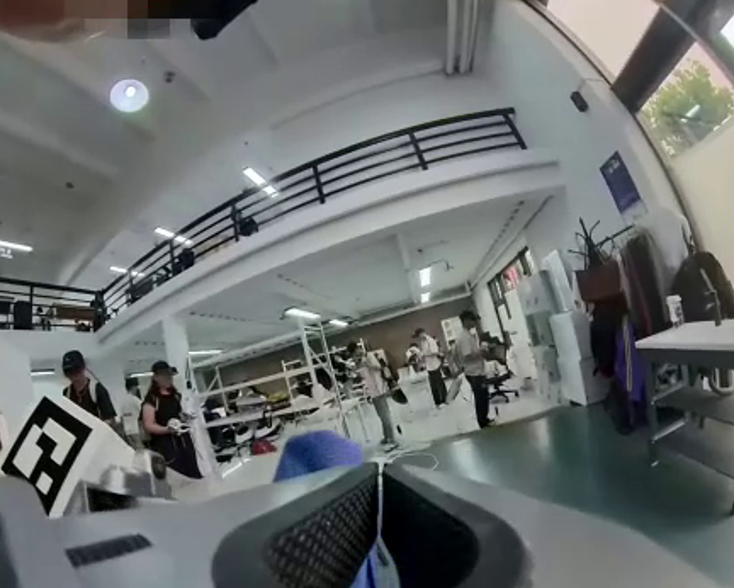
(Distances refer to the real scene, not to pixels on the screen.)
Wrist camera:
<question>How far are pixel (604,201) and pixel (607,439) from each other? A rough figure will do.</question>
<answer>2.1 m</answer>
<question>What's the z-distance of pixel (376,191) from the camera? A rough figure will do.</question>
<answer>2.7 m</answer>
<question>Work out how far pixel (474,186) is from the camera's viewpoint. A rough figure will do.</question>
<answer>2.6 m</answer>
<question>Let me check the distance from pixel (201,316) to pixel (474,186). A rough figure will do.</question>
<answer>4.7 m</answer>
<question>Please determine whether pixel (607,439) is closer to the camera than pixel (284,403). (yes/no)</question>
<answer>yes</answer>
<question>Which object has the greater depth, pixel (447,172) or pixel (604,201)?</question>
<answer>pixel (447,172)</answer>
<question>At what distance from the camera does pixel (201,316) appear? A rough figure will do.</question>
<answer>4.2 m</answer>
